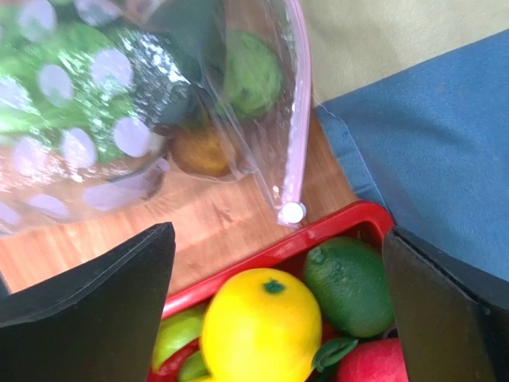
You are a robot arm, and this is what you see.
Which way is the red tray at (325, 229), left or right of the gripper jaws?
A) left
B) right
B)
